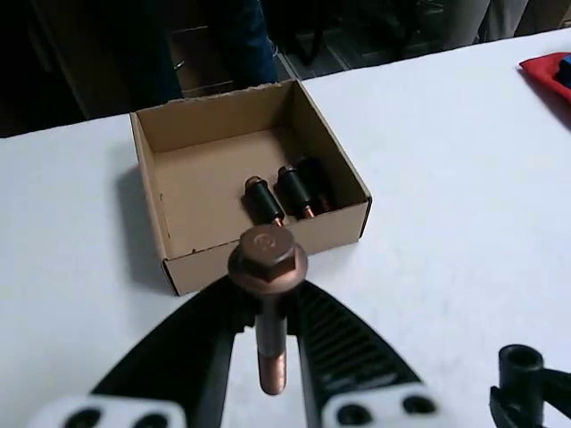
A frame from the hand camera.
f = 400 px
Question: Report the depth value at the point at (405,53).
Answer: 1.969 m or so.

Question: Any idea how far the point at (137,95) is from the point at (244,28)?
Answer: They're about 0.331 m apart.

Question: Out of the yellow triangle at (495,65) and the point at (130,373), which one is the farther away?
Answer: This photo doesn't show any yellow triangle.

